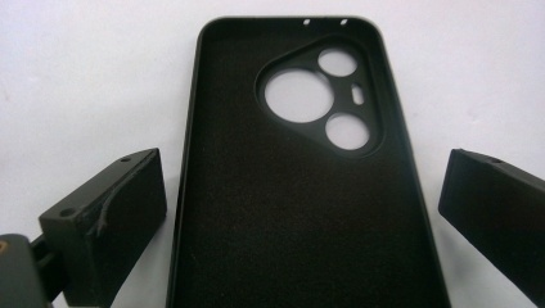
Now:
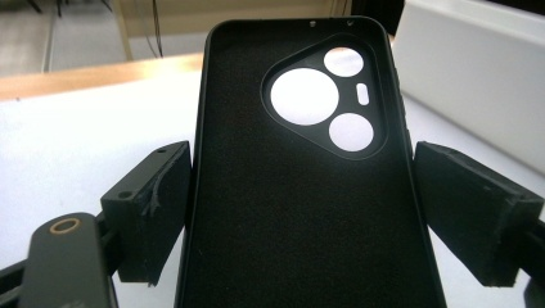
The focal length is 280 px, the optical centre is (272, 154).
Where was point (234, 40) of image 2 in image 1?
moved
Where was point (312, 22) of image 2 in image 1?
moved
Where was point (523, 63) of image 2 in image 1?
out of view
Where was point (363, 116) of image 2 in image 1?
moved
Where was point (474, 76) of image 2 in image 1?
out of view
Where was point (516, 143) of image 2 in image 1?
out of view
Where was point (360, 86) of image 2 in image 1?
moved
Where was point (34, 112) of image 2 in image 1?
out of view
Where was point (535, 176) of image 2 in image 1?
out of view
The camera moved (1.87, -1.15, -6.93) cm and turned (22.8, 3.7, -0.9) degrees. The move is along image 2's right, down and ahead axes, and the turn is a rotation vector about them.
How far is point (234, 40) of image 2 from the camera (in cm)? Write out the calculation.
Same point in image 1: it moved, so can't triangulate
Depth by eye ≈ 11.5 cm
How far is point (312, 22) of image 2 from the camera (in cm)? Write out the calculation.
Same point in image 1: it moved, so can't triangulate
Depth by eye ≈ 11.4 cm
